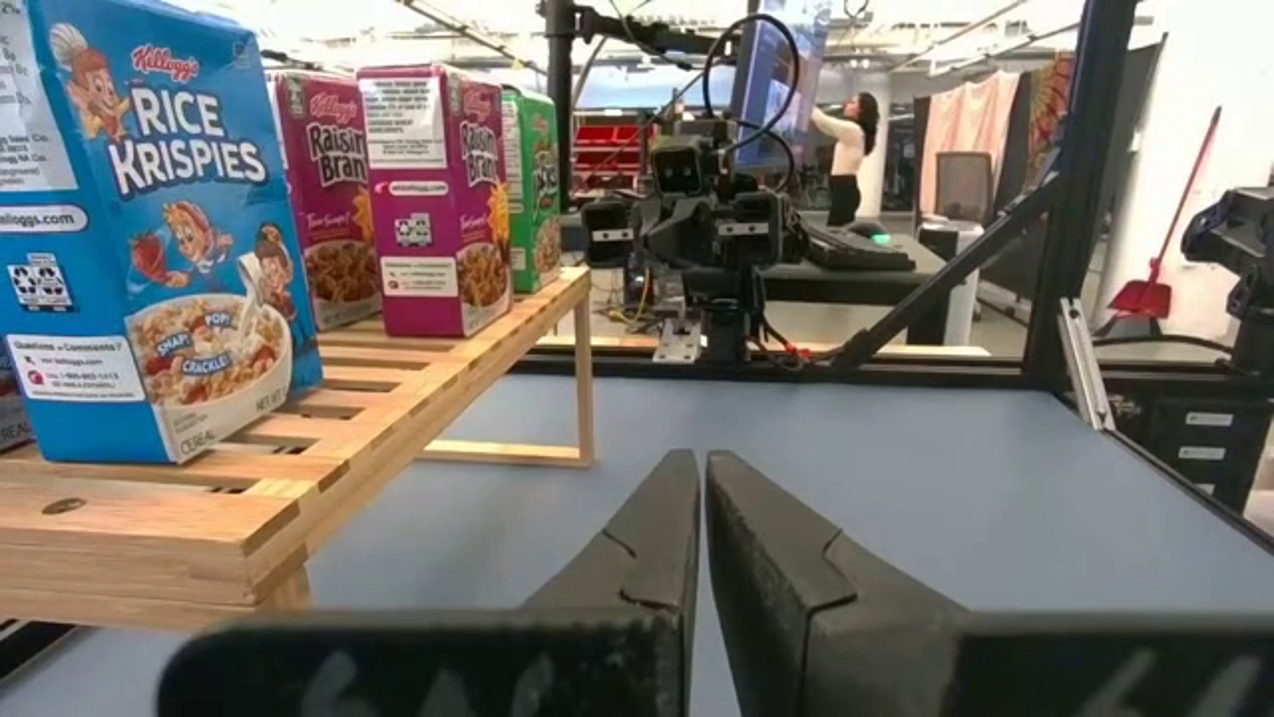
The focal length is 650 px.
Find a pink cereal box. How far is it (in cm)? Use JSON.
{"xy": [315, 102], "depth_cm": 30.4}
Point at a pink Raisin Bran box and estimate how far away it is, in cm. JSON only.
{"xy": [430, 110], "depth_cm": 27.5}
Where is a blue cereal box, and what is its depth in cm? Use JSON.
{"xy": [156, 321], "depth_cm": 16.9}
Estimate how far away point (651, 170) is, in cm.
60.0
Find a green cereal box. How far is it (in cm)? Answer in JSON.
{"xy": [528, 108], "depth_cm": 38.6}
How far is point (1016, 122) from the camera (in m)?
4.87
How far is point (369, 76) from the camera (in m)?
0.28
